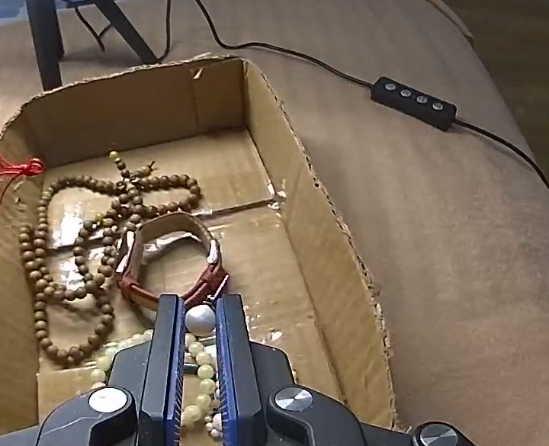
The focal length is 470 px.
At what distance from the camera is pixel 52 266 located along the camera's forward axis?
0.26m

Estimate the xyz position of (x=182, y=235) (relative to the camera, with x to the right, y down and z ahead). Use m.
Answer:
(-0.055, 0.007, 0.276)

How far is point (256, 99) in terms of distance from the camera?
293mm

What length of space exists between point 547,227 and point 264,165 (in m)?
0.20

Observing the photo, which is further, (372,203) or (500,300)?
(372,203)

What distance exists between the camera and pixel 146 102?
0.30 metres

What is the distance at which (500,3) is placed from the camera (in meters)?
1.16

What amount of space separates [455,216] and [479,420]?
0.13 meters

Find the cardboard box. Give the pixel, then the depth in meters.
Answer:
[332,215], 0.215 meters

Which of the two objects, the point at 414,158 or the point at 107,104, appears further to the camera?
the point at 414,158

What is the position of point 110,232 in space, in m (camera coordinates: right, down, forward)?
(-0.096, 0.006, 0.266)

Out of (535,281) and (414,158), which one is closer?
(535,281)

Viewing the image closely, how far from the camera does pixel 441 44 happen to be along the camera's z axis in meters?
0.42

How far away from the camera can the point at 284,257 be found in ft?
0.88

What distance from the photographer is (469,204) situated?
0.30 meters

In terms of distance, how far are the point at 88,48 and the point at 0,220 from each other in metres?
0.26

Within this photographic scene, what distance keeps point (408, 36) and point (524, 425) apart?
1.174 ft

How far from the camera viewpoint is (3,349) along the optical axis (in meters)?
0.20
